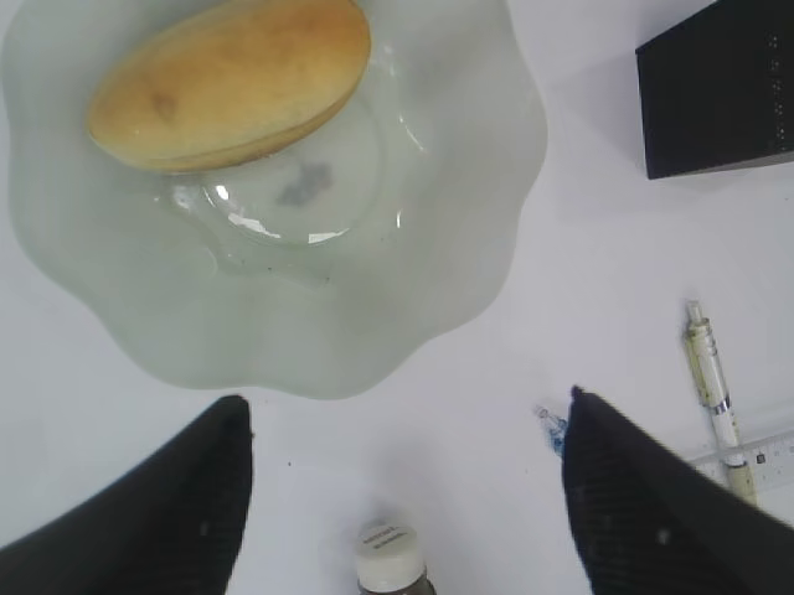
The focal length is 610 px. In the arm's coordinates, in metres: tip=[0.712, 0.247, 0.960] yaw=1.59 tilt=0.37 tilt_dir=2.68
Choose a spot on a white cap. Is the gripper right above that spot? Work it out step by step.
White cap: at (390, 563)
Where the gripper would land: (342, 327)
Offset right in the image ≈ 0.021 m
Offset up in the image ≈ -0.104 m
Image right, in the arm's axes = (cos(yaw), sin(yaw)) = (cos(1.59), sin(1.59)) = (-0.019, 1.000)
Image up, in the arm's axes = (-sin(yaw), cos(yaw)) = (-1.000, -0.019)
Move = offset right × image right + offset up × image up = 0.021 × (-0.019, 1.000) + (-0.104) × (-1.000, -0.019) = (0.104, 0.023) m
New position = tip + move = (0.712, 0.247) + (0.104, 0.023) = (0.816, 0.270) m
Distance to move = √(0.104² + 0.023²) = 0.107 m
Lined up (within 0.02 m)? 0.107 ≥ 0.02, so no
